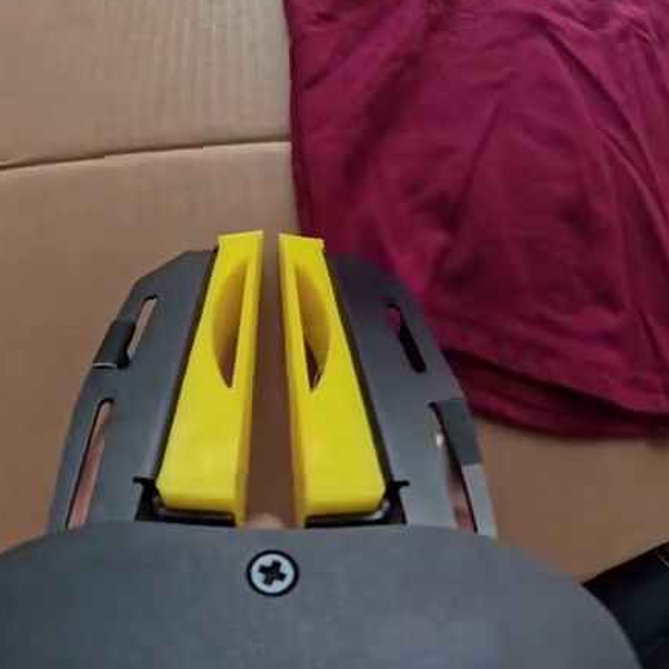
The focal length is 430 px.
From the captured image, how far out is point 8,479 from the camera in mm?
179

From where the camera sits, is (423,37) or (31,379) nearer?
(31,379)

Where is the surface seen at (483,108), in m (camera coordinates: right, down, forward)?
(0.090, -0.123, 0.218)

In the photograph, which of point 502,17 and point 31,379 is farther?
point 502,17

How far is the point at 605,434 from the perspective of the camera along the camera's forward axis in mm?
213

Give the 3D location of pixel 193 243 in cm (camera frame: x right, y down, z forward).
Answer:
(-6.9, -4.3, 19.9)

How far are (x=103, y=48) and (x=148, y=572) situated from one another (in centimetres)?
28.9

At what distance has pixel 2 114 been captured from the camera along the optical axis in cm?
19.6

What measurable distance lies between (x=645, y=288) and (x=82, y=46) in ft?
1.247

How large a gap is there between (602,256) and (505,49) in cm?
13.9

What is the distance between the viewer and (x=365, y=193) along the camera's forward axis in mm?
205

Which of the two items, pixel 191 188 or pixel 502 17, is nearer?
pixel 191 188

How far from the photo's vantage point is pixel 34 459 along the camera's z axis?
0.182 meters

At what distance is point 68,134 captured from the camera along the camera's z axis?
19.8 centimetres

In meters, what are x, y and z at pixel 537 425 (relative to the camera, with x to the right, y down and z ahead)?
(0.101, 0.048, 0.208)

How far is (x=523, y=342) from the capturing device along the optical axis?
20.8cm

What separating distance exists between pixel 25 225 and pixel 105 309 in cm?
7.3

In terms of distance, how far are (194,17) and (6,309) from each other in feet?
0.701

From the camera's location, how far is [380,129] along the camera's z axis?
0.210 metres

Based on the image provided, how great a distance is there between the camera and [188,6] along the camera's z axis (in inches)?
8.45

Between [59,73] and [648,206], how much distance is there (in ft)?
1.254
